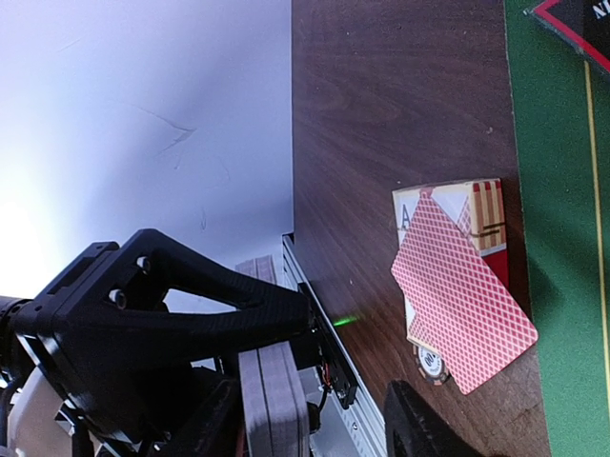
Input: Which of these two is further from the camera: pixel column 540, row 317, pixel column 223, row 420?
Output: pixel column 540, row 317
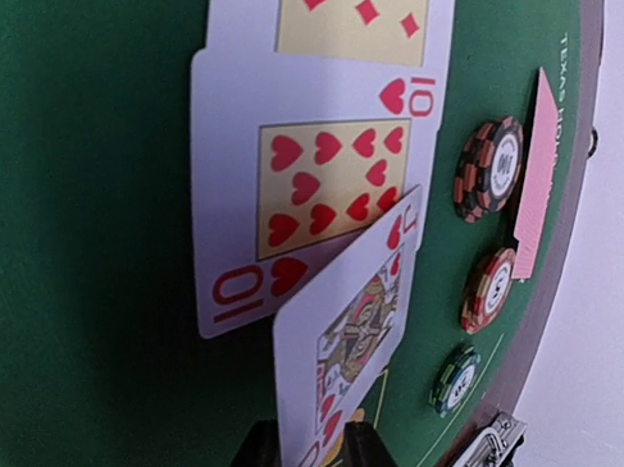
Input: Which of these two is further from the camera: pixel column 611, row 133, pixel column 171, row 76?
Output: pixel column 611, row 133
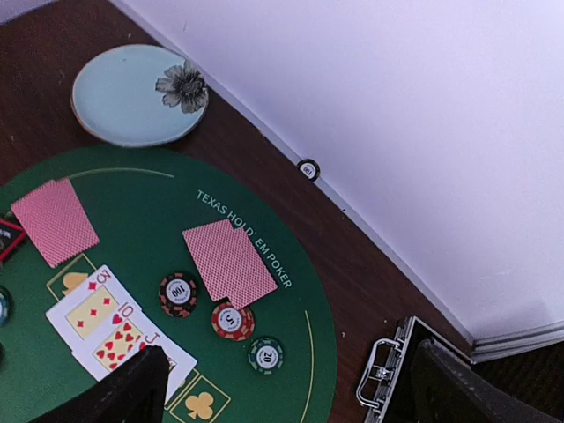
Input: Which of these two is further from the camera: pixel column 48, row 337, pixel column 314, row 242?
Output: pixel column 314, row 242
